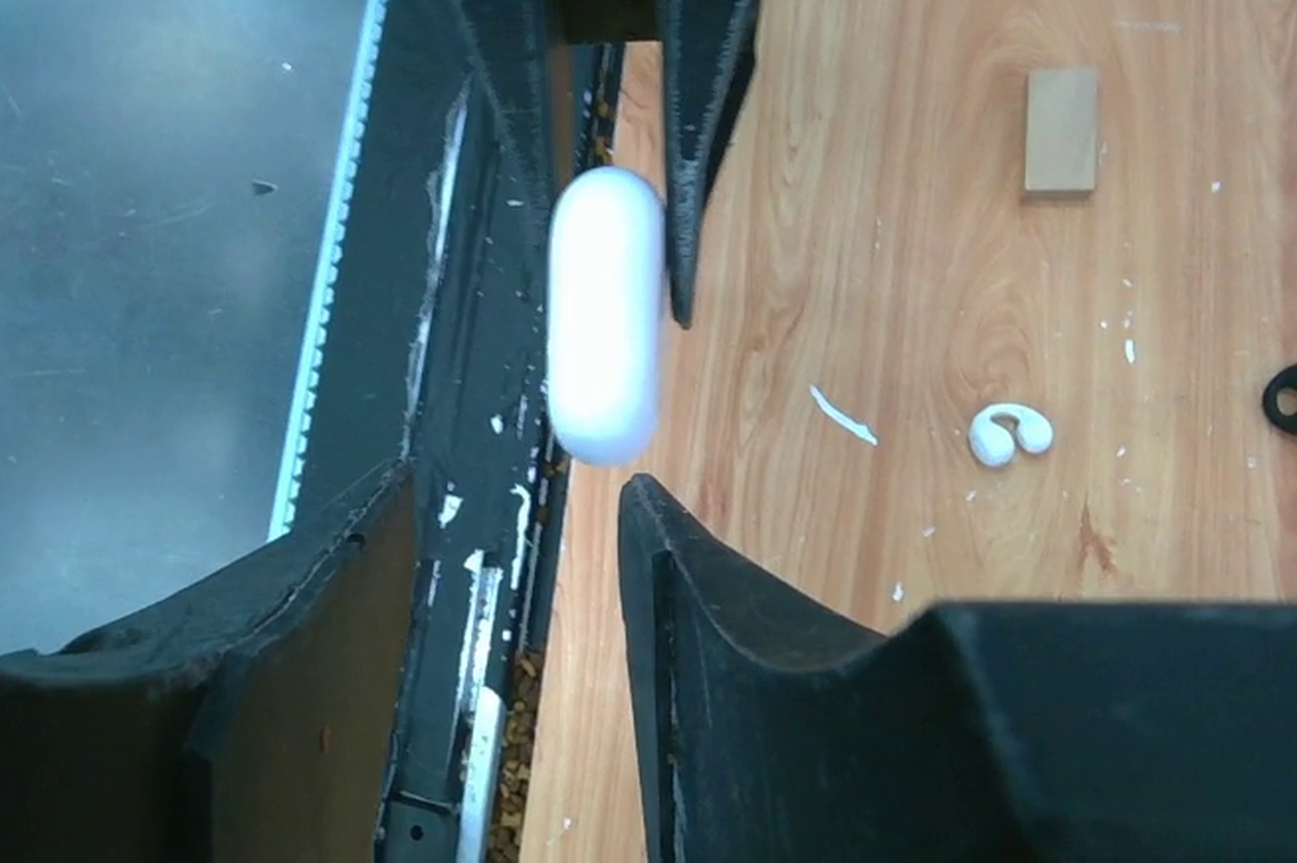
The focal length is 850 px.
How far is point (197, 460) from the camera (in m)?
0.430
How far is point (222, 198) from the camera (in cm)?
45.0
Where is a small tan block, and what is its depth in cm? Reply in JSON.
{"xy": [1060, 131], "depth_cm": 32.6}
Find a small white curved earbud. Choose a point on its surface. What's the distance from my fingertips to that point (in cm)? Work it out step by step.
Where the fingertips would meet: at (513, 486), depth: about 14.9 cm
Small white curved earbud: at (991, 436), depth: about 31.6 cm
Forward = object depth - fingertip depth = 31.6 - 14.9 = 16.7 cm
Right of the fingertips: about 17.1 cm
Down from the fingertips: about 0.2 cm
Straight-line distance = sqrt(forward^2 + right^2 + down^2) = sqrt(16.7^2 + 17.1^2 + 0.2^2) = 23.9 cm
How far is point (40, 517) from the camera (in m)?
0.453
